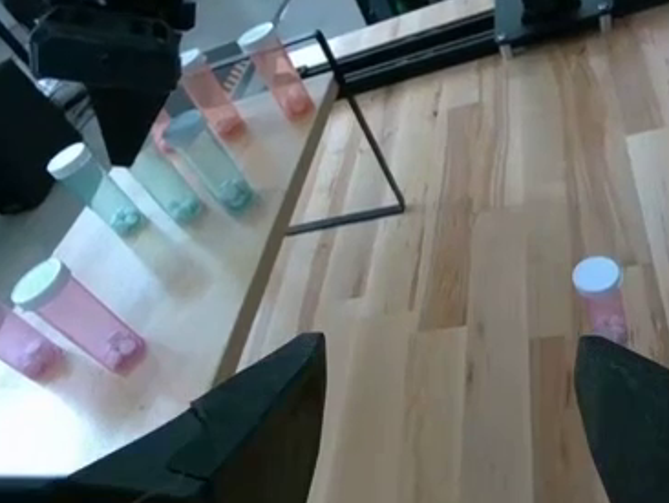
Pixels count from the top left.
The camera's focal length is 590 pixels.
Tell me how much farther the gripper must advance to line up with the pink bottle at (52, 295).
15.8 cm in the pointing direction.
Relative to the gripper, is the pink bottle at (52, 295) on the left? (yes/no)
yes
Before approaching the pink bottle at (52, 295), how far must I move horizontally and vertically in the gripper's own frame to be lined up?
Move the gripper 17.9 cm left and 5.5 cm down.
